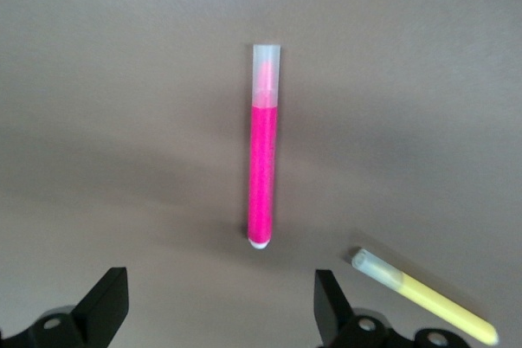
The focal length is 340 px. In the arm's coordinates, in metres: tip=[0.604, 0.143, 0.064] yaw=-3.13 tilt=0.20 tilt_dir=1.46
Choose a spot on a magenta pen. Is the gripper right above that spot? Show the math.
Magenta pen: pixel (265, 54)
Spot straight below the gripper: (232, 211)
Offset right in the picture ≈ 0.021 m
Offset up in the picture ≈ 0.105 m
Picture right, in the arm's axes = (cos(yaw), sin(yaw)) = (cos(-3.13), sin(-3.13)) = (-1.000, -0.012)
Picture up, in the arm's axes = (-sin(yaw), cos(yaw)) = (0.012, -1.000)
Move = offset right · picture right + offset up · picture up = 0.021 · (-1.000, -0.012) + 0.105 · (0.012, -1.000) = (-0.020, -0.105) m
Target = tip + move = (0.604, 0.143) + (-0.020, -0.105) = (0.584, 0.038) m
Length of the move = √((-0.020)² + (-0.105)²) = 0.107 m
Lined up (within 0.02 m)? 0.107 ≥ 0.02, so no
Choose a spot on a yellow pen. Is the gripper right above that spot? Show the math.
Yellow pen: pixel (364, 261)
Spot straight below the gripper: (232, 211)
Offset right in the picture ≈ 0.093 m
Offset up in the picture ≈ -0.037 m
Picture right, in the arm's axes = (cos(yaw), sin(yaw)) = (cos(-3.13), sin(-3.13)) = (-1.000, -0.012)
Picture up, in the arm's axes = (-sin(yaw), cos(yaw)) = (0.012, -1.000)
Move = offset right · picture right + offset up · picture up = 0.093 · (-1.000, -0.012) + (-0.037) · (0.012, -1.000) = (-0.093, 0.036) m
Target = tip + move = (0.604, 0.143) + (-0.093, 0.036) = (0.511, 0.179) m
Length of the move = √((-0.093)² + 0.036²) = 0.100 m
Lined up (within 0.02 m)? 0.100 ≥ 0.02, so no
